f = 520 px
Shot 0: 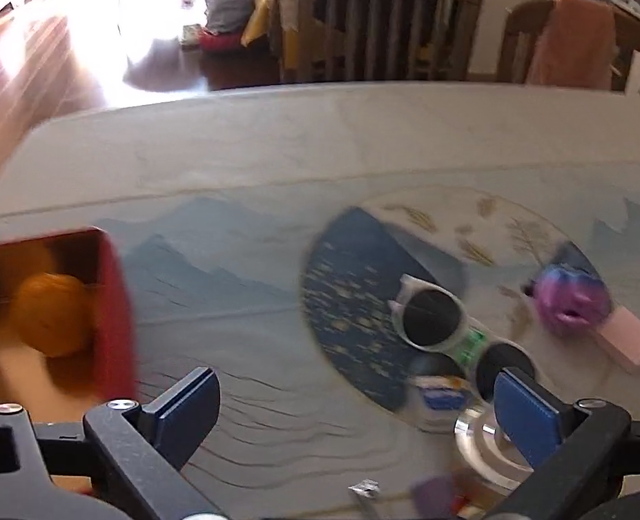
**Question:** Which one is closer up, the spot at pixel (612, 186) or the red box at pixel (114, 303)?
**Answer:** The red box at pixel (114, 303).

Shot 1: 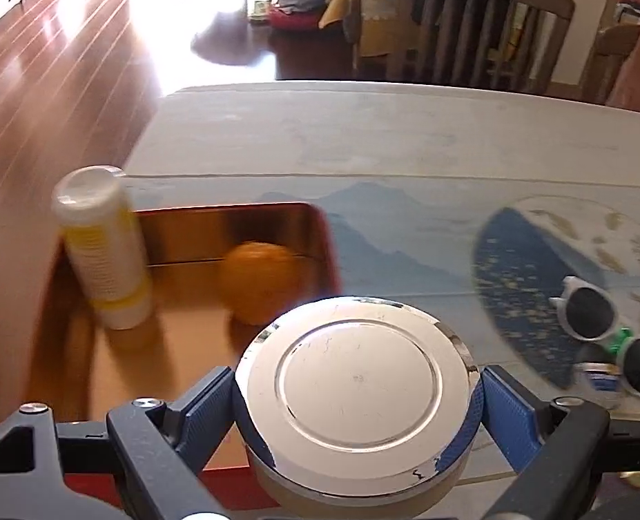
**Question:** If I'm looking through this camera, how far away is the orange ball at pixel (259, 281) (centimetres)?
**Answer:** About 31.6cm.

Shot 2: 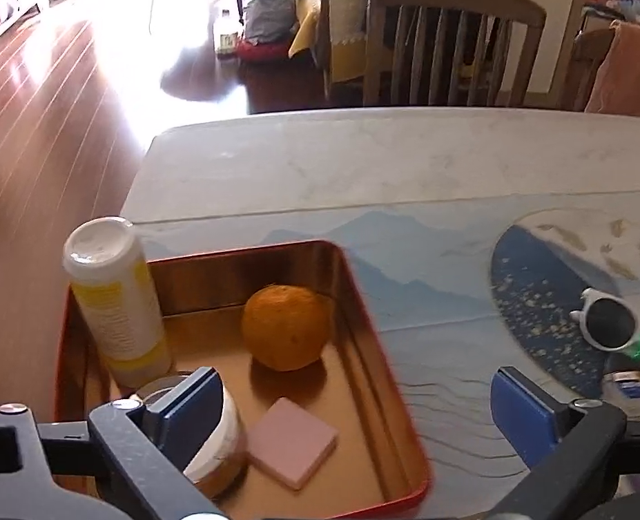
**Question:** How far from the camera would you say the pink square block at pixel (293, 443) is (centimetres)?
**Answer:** About 28.3cm.

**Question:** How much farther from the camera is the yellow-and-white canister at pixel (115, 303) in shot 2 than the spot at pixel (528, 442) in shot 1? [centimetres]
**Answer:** 15.9cm.

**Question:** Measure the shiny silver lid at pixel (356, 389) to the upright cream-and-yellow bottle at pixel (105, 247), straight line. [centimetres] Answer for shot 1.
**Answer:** About 20.0cm.

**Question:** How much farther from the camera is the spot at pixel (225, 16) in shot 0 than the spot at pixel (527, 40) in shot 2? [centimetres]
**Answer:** 112.3cm.

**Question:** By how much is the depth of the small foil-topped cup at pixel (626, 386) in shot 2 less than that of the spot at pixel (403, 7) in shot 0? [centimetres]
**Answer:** 86.3cm.

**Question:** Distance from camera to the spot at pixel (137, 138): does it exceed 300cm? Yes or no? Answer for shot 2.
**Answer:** No.

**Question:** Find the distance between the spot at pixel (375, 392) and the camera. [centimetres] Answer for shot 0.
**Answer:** About 31.3cm.

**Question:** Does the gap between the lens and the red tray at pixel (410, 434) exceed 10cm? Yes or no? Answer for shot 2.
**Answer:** Yes.

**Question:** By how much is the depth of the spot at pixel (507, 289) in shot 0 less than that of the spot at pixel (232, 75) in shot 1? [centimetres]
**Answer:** 180.9cm.

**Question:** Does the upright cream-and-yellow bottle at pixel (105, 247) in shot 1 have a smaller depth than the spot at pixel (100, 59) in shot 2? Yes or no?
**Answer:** Yes.

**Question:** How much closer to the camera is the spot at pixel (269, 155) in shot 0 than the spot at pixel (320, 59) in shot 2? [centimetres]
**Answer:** 155.8cm.

